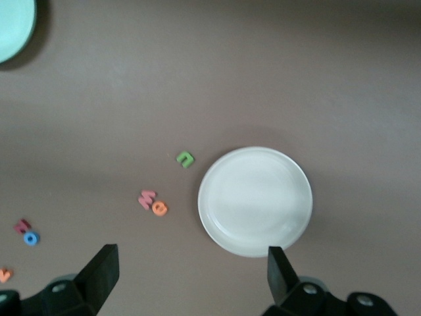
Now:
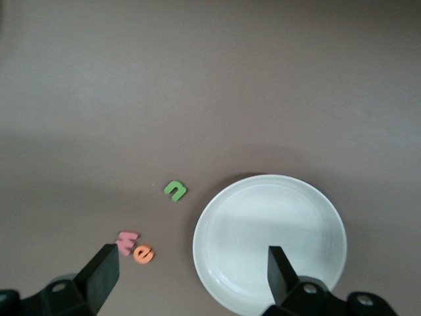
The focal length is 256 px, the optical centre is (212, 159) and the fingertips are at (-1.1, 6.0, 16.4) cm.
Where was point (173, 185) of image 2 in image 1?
[184, 155]
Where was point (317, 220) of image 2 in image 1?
[292, 185]
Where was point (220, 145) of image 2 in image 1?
[219, 125]
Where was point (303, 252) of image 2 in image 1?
[280, 208]
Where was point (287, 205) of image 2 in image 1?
[270, 172]
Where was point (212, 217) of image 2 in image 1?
[213, 180]
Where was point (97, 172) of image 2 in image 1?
[125, 145]
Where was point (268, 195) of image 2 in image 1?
[256, 164]
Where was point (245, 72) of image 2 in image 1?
[241, 70]
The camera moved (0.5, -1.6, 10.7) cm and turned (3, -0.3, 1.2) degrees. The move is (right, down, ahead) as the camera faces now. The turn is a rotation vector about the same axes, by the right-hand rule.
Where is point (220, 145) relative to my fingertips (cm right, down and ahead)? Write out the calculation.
Same point in image 1: (219, 125)
Lens distortion: small
Without the rotation = (219, 125) rotated by (-3, 0.3, -1.2) degrees = (220, 138)
Disparity in y = 138 - 145 = -7 px, too small to triangulate
Depth by eye: about 34.1 cm
Right of the camera = (x - centre x) * depth / focal length = (220 - 212) * 34.1 / 256 = 1.1 cm
Down from the camera = (y - centre y) * depth / focal length = (145 - 159) * 34.1 / 256 = -1.9 cm
From the fingertips = (right, down, depth) - fingertips = (1.1, -1.9, 34.1) - (-1.1, 6.0, 16.4) = (2.2, -7.9, 17.7) cm
Is that point where the fingertips would close? no
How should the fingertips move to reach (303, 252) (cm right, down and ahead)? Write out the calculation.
Same point in image 1: (280, 208)
Lens distortion: small
Without the rotation = (280, 208) rotated by (-3, 0.3, -1.2) degrees = (283, 221)
Disparity in y = 221 - 252 = -31 px
Pixels from centre = 221 - 159 = 62 px
Depth = (focal length * move down - pixels from centre * move ahead) / disparity = (256 * (-1.6) - 62 * 10.7) / (-31) = (-409.6 - 663.4) / (-31) = -1073 / (-31) = 34.6 cm
Right of the camera: about 12.5 cm
Down from the camera: about 12.7 cm
From the fingertips = (right, down, depth) - fingertips = (12.5, 12.7, 34.6) - (-1.1, 6.0, 16.4) = (13.6, 6.7, 18.2) cm
Is that point where the fingertips would close? no
